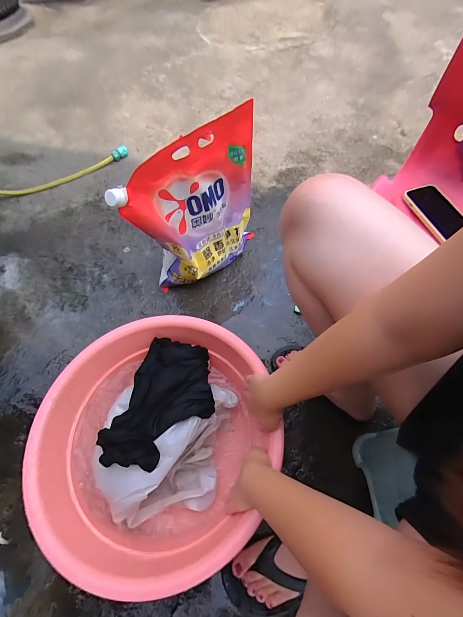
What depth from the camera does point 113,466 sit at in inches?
19.86

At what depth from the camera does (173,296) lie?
81.1cm

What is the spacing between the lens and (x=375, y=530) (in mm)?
265

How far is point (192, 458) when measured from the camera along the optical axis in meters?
0.574

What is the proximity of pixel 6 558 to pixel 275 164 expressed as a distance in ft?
4.211

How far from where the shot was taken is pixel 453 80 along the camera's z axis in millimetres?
494

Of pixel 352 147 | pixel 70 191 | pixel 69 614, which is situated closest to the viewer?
pixel 69 614

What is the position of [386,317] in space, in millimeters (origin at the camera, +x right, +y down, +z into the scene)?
(155, 9, 289)

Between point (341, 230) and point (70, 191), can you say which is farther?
point (70, 191)

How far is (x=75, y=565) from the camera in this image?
16.57 inches

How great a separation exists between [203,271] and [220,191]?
20.3 centimetres

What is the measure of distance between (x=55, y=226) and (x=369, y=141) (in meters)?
1.102

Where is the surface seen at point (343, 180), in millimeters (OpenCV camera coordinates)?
(150, -173, 391)

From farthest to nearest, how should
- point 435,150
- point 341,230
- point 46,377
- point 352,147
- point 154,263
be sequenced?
point 352,147 → point 154,263 → point 46,377 → point 435,150 → point 341,230

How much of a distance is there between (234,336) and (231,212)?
331 mm

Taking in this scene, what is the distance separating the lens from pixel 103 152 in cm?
102.0

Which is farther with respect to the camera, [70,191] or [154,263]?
[70,191]

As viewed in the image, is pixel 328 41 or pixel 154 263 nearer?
pixel 154 263

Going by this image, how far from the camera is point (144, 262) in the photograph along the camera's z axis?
844 millimetres

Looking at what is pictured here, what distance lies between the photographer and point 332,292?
40.5cm

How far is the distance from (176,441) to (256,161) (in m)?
0.922

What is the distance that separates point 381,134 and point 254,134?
0.449 m

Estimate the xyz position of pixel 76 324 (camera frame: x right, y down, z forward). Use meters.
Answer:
(-0.405, 0.041, 0.756)
